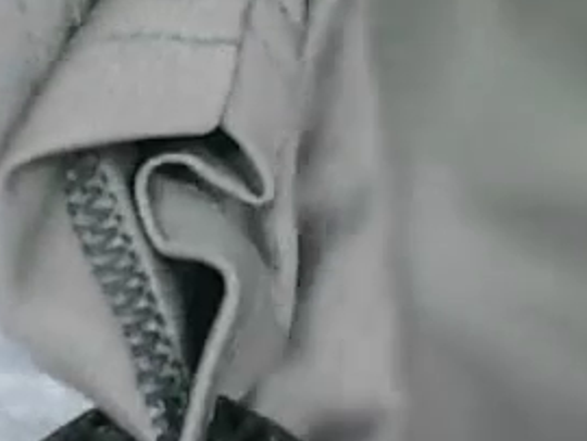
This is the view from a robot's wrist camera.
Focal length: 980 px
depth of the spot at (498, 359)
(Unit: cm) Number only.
16.1
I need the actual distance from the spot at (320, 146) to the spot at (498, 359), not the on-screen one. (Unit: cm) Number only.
4.8
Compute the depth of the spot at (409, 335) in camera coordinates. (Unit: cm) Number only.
15.7
